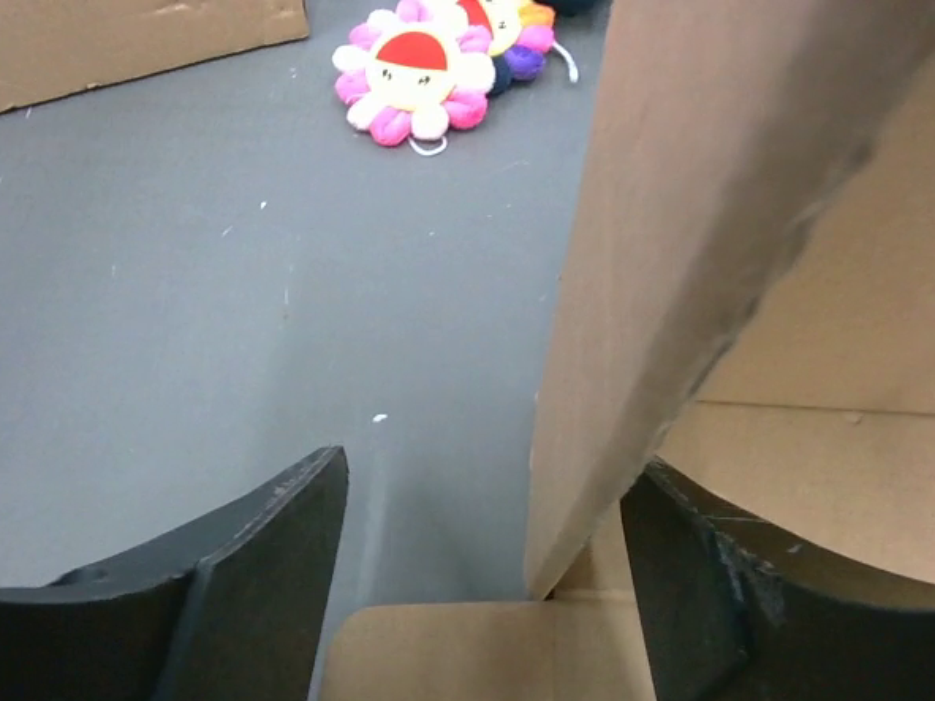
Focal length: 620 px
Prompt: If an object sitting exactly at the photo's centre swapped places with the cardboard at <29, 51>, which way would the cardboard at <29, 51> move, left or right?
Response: right

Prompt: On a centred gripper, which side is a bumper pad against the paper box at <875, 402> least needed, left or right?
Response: left

